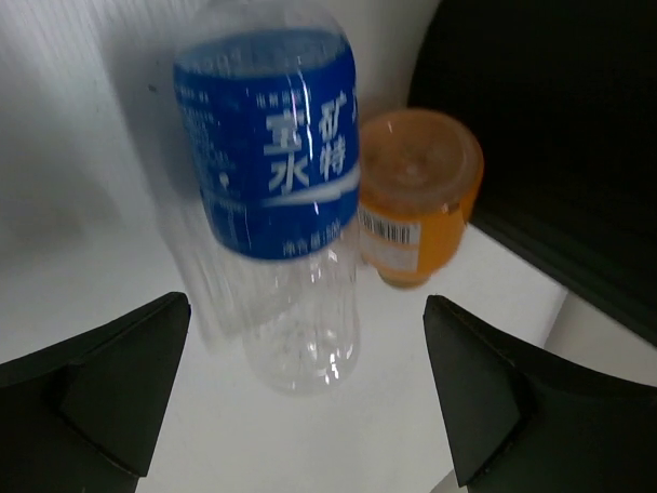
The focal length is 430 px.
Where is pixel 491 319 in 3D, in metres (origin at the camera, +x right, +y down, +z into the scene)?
(0.202, 0.091, 0.528)

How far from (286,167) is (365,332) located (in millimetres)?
231

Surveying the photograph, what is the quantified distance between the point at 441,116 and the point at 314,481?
1.268 ft

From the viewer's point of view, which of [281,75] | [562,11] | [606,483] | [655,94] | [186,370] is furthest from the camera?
[186,370]

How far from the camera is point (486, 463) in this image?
93 mm

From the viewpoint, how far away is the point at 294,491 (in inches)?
16.28

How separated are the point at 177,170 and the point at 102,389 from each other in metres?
0.10

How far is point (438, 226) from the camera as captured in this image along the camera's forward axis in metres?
0.19

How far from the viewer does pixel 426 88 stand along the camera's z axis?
23.0cm

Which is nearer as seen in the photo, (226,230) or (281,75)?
(281,75)

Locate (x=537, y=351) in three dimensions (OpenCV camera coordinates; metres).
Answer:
(0.046, 0.023, 0.093)

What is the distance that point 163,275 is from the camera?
193 mm

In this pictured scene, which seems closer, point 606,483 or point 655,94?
point 606,483

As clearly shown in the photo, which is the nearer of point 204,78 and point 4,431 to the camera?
point 4,431

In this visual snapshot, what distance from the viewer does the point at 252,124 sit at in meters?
0.13

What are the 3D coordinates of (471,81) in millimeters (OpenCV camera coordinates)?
(70, -80, 209)

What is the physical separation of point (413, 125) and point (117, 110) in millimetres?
133

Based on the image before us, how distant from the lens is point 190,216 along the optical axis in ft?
0.61

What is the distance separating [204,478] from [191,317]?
6.21 inches

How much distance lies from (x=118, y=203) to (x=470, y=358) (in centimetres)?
13.9

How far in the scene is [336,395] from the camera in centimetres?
36.5

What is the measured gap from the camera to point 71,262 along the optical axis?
16.3cm

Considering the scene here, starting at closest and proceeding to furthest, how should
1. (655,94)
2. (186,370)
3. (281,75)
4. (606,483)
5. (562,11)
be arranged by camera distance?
(606,483)
(281,75)
(655,94)
(562,11)
(186,370)
